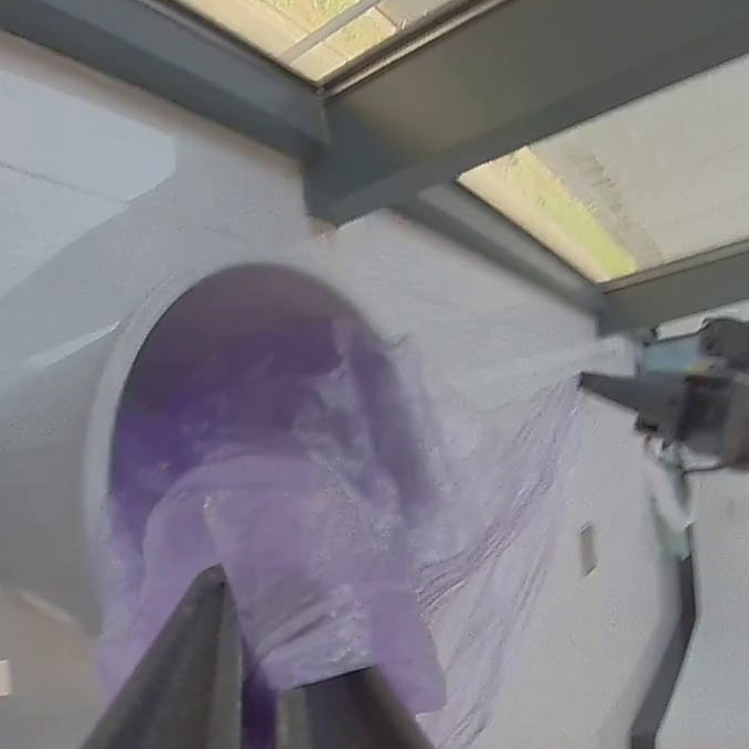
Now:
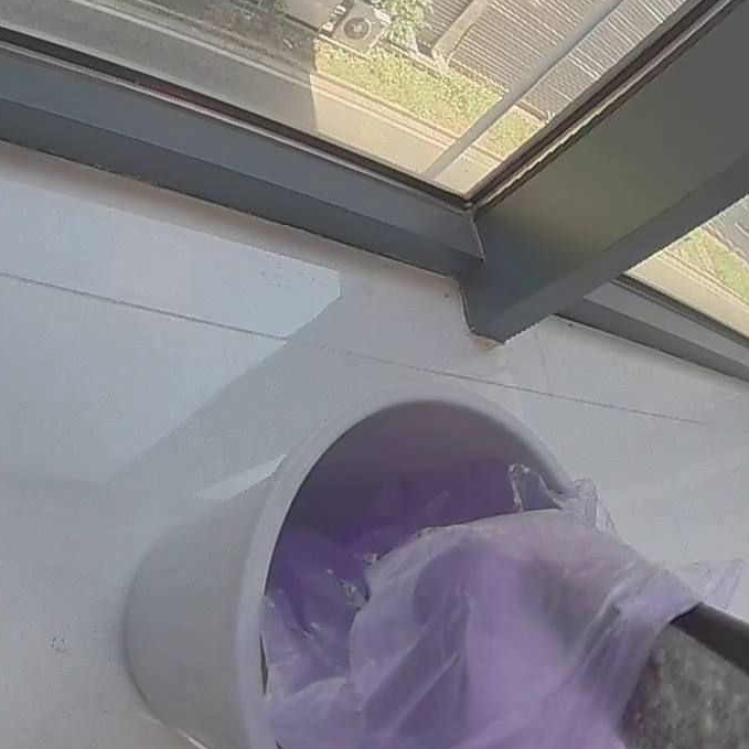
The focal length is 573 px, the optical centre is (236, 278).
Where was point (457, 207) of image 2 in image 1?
[308, 92]
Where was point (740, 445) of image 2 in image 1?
[544, 351]
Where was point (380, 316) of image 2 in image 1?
[222, 188]
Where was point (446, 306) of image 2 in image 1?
[287, 185]
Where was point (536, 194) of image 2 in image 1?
[384, 92]
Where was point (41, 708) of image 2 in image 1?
out of view
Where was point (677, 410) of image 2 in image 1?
[491, 312]
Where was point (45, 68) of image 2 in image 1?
out of view
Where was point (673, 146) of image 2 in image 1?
[529, 64]
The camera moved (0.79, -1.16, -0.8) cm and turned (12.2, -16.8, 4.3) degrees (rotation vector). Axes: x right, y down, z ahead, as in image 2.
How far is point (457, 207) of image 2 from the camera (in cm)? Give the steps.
Same point in image 1: (308, 92)
Lens distortion: too large to triangulate
Depth by eye ≈ 68.1 cm
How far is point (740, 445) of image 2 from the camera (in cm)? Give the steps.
Same point in image 1: (544, 351)
Lens distortion: too large to triangulate
Depth by eye ≈ 92.6 cm
